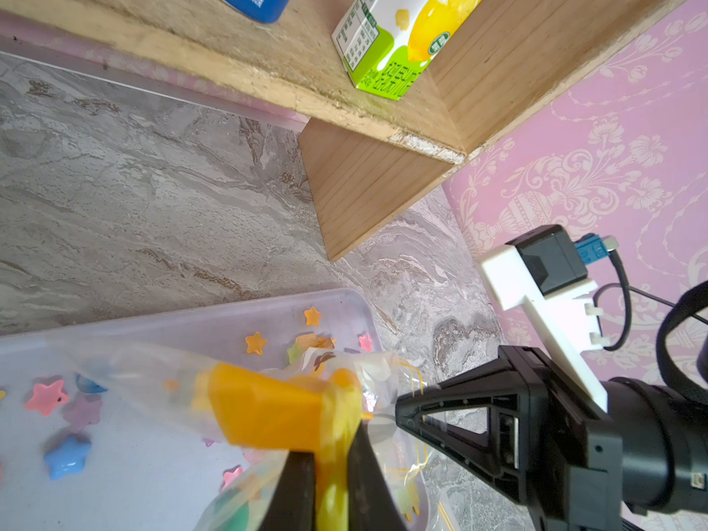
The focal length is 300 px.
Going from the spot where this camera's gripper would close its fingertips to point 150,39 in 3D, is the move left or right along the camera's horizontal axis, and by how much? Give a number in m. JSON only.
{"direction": "left", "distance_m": 0.072}

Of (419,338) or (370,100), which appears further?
(419,338)

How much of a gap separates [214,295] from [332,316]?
5.59 inches

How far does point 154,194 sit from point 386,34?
264mm

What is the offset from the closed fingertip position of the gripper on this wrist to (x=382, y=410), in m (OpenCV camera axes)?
(0.026, 0.043, 0.110)

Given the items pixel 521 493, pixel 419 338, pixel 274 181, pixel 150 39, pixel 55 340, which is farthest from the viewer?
pixel 419 338

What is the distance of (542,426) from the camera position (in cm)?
17.3

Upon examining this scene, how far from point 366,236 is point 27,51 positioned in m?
0.385

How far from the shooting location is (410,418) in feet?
0.672

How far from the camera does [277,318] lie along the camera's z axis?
32.5cm

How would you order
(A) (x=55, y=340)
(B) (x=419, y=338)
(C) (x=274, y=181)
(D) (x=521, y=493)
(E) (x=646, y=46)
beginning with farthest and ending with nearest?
(E) (x=646, y=46)
(B) (x=419, y=338)
(C) (x=274, y=181)
(A) (x=55, y=340)
(D) (x=521, y=493)

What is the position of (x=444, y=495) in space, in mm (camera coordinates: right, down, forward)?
(111, 268, 385)

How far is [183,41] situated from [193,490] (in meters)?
0.280

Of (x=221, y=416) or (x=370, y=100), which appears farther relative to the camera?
(x=370, y=100)

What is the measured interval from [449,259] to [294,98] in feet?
1.679

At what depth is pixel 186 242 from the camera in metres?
0.295

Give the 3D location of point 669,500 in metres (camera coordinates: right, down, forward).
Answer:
(0.150, 0.105, 0.156)

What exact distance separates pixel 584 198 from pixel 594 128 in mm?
117

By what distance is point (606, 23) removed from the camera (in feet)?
0.640

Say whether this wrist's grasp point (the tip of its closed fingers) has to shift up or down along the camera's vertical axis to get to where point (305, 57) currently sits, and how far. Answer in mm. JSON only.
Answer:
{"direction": "up", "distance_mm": 158}

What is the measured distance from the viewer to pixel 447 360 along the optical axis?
48.8 centimetres

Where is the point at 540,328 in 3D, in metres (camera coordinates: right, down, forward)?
(0.105, 0.034, 0.178)

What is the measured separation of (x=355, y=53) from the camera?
176 mm

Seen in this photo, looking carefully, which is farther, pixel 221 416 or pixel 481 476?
pixel 481 476

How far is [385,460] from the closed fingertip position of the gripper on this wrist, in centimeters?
13.8

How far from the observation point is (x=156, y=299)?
10.23 inches

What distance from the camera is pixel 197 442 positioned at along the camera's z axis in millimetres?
239
